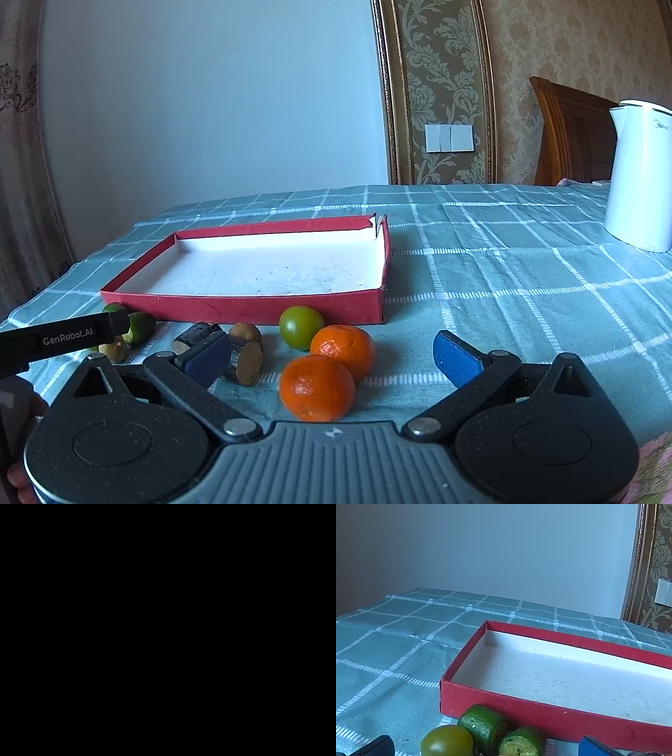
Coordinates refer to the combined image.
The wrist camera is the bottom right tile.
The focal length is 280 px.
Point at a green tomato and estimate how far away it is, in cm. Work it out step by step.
Position in the image: (448, 749)
Endpoints: (420, 750), (473, 750)
Apparent span = 473 − 420 = 53 px
Real span ≈ 3.4 cm
Distance from the camera = focal length × real span ÷ apparent span = 280 × 3.4 ÷ 53 = 18.0 cm
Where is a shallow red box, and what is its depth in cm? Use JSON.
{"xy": [570, 721], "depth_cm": 20.3}
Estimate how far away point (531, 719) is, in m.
0.210
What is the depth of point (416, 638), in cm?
37.4
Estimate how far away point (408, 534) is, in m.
0.779
